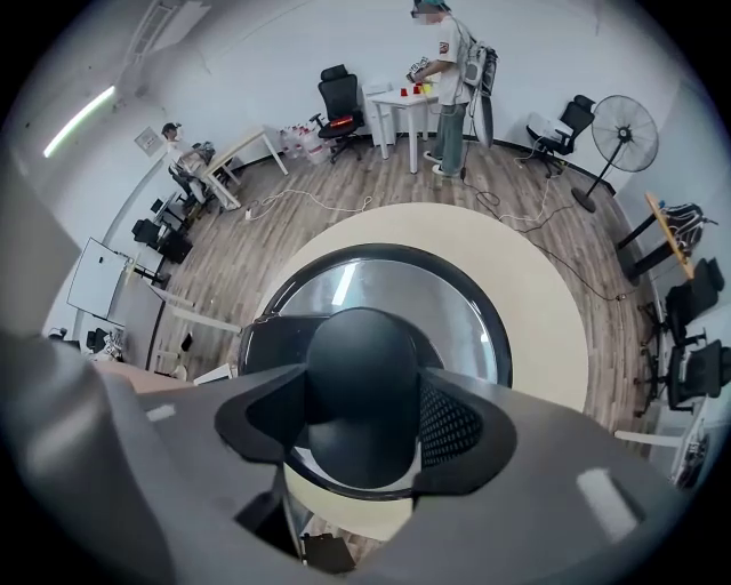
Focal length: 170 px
Seen from the camera, the surface at (232, 230) lies at a depth of 2.10 m.
Of the surface at (399, 138) and the surface at (270, 233), the camera is closer to the surface at (270, 233).
Of the surface at (283, 144) and the surface at (279, 261), the one nearer the lens is the surface at (279, 261).
The distance from the camera to the surface at (297, 147) is 2.35 m.
distance from the surface at (297, 147) to the surface at (283, 144) is roughly 0.31 m
By my estimate, the surface at (222, 355) is 1.35 m from the camera.
